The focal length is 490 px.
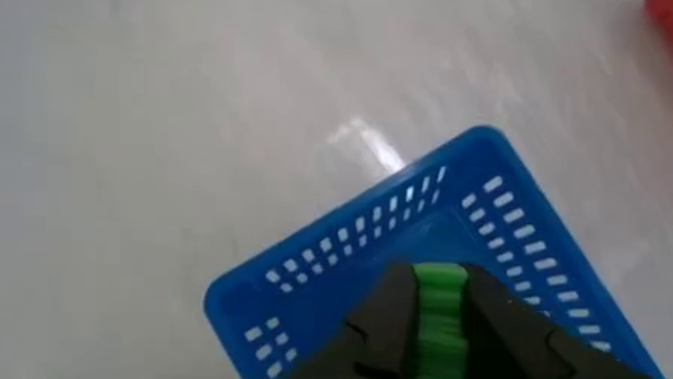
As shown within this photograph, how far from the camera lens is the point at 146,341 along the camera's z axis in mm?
191

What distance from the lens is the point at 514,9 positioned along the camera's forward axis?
8.75 inches

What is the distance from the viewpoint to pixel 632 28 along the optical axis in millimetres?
218

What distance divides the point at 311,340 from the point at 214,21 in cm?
14.3

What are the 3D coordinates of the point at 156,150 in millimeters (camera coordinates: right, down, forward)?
(-72, -16, 211)

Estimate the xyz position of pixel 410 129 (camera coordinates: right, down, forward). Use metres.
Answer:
(0.032, -0.025, 0.209)

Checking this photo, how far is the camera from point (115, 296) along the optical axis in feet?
0.643

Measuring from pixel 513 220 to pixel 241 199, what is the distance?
4.19 inches

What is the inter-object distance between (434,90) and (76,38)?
0.510ft

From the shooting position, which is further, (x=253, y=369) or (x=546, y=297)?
(x=546, y=297)

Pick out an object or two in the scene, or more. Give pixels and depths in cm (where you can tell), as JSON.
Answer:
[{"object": "blue basket", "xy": [355, 288]}, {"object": "green trinket", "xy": [438, 322], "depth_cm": 9.3}]

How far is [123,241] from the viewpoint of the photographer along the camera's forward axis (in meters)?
0.202

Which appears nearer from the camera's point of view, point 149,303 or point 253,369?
point 253,369

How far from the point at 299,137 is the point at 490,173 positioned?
83 mm

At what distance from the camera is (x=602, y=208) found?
0.642 ft

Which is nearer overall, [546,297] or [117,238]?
[546,297]

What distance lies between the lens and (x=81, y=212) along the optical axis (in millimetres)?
205

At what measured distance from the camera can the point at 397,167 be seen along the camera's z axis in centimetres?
20.6
